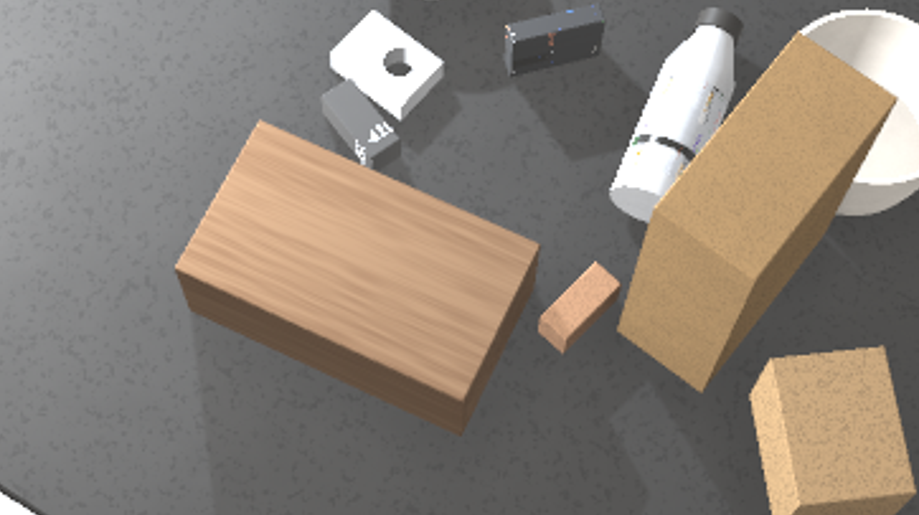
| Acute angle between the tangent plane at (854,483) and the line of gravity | 90 degrees |
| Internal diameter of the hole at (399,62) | 2cm |
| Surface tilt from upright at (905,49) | 5 degrees |
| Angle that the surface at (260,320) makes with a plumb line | 1 degree |
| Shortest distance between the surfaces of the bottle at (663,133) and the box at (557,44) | 4cm |
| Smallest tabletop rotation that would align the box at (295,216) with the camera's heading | 67 degrees |
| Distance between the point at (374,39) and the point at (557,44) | 12cm |
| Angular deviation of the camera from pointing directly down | 21 degrees |
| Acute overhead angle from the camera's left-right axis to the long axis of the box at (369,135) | 53 degrees |
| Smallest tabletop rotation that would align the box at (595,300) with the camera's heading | 42 degrees |
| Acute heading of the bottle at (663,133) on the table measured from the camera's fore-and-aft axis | 21 degrees |
